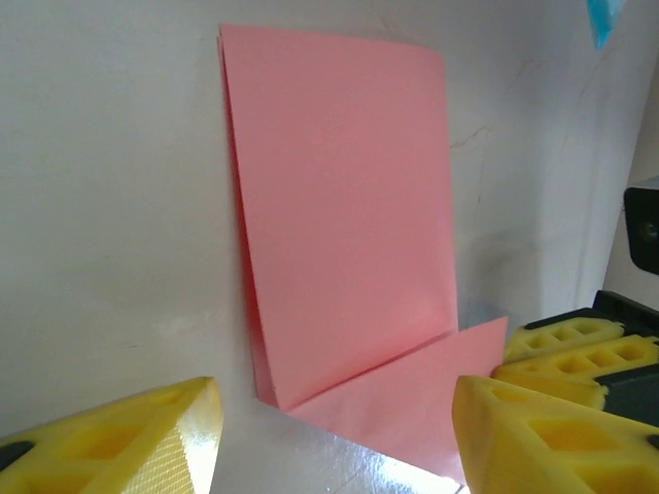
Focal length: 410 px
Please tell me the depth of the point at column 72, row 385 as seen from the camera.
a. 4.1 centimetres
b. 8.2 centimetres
b. 8.2 centimetres
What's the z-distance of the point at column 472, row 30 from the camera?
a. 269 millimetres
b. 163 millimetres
b. 163 millimetres
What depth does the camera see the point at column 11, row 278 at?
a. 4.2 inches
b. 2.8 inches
b. 2.8 inches
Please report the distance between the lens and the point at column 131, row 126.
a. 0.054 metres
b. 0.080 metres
b. 0.080 metres
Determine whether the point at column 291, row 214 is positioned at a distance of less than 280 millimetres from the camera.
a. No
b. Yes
b. Yes
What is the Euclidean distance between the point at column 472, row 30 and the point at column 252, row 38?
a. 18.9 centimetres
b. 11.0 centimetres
b. 11.0 centimetres
